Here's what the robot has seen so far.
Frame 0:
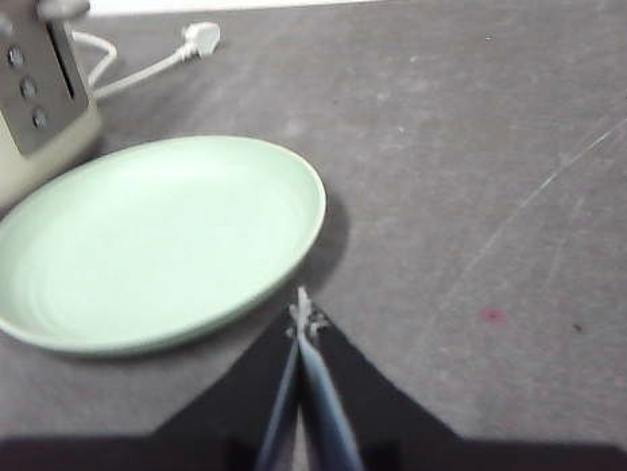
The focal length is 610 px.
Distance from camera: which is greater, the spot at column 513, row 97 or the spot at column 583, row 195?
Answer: The spot at column 513, row 97.
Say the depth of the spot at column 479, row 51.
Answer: About 55.7 cm.
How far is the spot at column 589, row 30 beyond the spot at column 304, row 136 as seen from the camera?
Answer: About 9.6 cm.
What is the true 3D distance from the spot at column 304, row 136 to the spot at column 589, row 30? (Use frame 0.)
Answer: About 30.4 cm.
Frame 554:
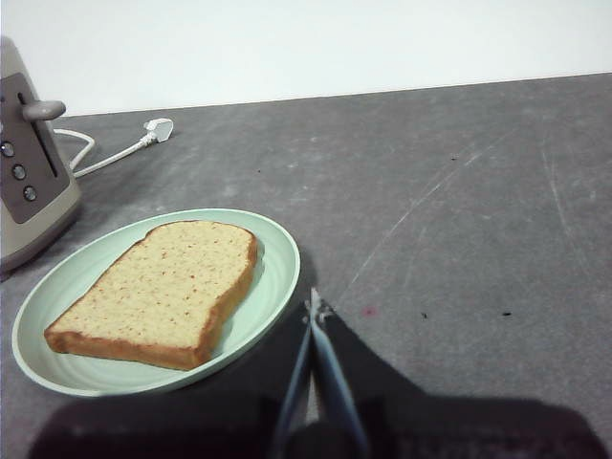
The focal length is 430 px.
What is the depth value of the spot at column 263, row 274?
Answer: About 34.1 cm.
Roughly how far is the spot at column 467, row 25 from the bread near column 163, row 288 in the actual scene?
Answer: About 59.5 cm.
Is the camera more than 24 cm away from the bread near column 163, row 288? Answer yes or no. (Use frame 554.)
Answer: Yes.
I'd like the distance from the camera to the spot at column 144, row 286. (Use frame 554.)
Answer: About 31.5 cm.
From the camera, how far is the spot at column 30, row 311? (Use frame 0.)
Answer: About 31.7 cm.
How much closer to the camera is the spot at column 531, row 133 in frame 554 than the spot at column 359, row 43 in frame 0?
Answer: 10.4 cm.
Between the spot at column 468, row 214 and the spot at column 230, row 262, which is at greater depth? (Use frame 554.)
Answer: The spot at column 468, row 214.
